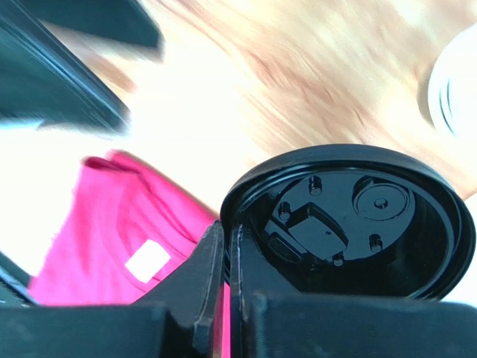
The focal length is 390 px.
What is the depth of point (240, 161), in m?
0.396
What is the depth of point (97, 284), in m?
0.442
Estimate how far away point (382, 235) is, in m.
0.144
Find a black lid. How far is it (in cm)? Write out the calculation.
Pixel: (358, 218)
Edge pixels: (220, 212), (474, 225)
Size in the image = sqrt((474 - 220)^2 + (225 - 212)^2) = 254 px
Real size ≈ 8.3 cm
Distance = focal length * real size / size in the image = 390 * 8.3 / 254 = 12.7 cm
